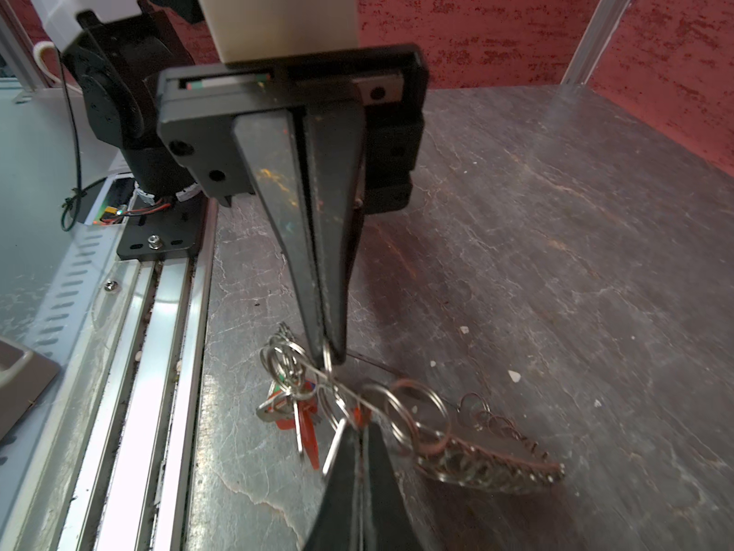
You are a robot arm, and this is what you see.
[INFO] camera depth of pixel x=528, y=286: 12 in
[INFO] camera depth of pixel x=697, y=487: 8 in
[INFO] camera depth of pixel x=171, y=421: 8 in
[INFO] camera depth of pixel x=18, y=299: 10 in
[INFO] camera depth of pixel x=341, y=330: 4 in
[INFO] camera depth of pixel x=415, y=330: 10 in
